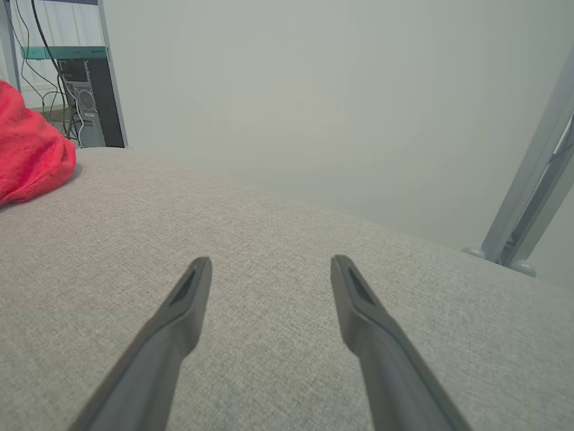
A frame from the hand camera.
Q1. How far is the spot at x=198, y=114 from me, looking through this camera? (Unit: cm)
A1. 70.4 cm

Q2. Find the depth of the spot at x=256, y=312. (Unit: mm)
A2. 163 mm

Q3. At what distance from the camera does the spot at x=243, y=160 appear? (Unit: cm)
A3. 69.0 cm

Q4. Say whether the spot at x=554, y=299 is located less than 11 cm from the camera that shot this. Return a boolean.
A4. false

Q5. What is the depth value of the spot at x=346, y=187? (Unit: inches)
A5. 23.3 in

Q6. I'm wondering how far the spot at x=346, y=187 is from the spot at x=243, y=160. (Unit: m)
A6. 0.250 m

